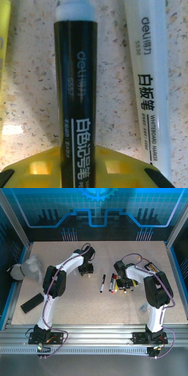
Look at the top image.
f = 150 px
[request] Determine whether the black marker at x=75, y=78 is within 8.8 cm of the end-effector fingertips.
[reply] Yep.
